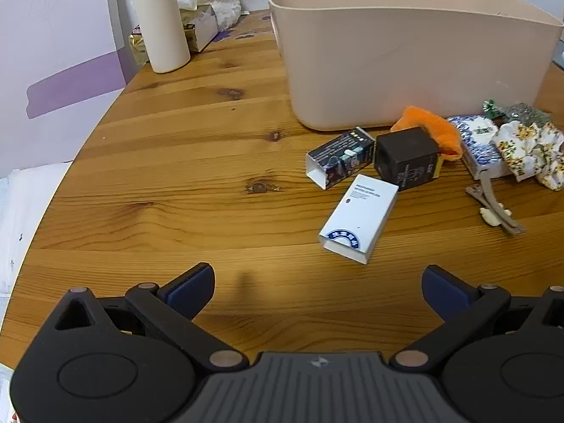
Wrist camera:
<question>Which side edge of the image is the beige plastic bin near (369,45) close to, left or right?
A: right B: left</question>
<answer>A</answer>
<question>Between saying the white flask near (155,2) is on the photo's right and saying it is on the photo's left, which is the mistake, the first or the second?
A: the second B: the first</question>
<answer>B</answer>
